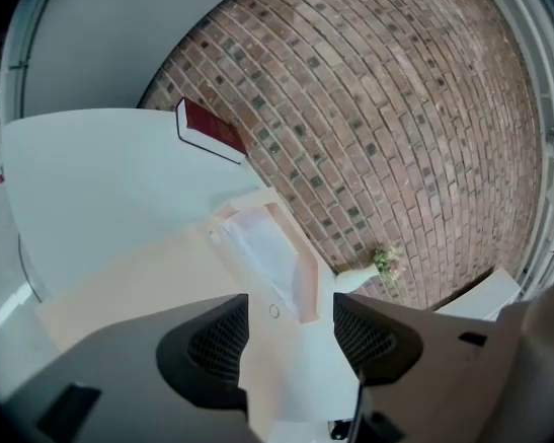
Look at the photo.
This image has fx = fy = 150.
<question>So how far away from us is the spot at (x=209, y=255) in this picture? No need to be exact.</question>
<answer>27 cm</answer>
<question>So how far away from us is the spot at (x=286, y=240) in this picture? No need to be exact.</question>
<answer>52 cm</answer>
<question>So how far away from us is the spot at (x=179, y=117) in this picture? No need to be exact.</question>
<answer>35 cm</answer>
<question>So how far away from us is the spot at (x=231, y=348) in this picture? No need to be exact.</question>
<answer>7 cm</answer>
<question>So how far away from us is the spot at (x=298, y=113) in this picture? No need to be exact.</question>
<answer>49 cm</answer>
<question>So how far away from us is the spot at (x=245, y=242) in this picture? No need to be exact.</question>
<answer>36 cm</answer>
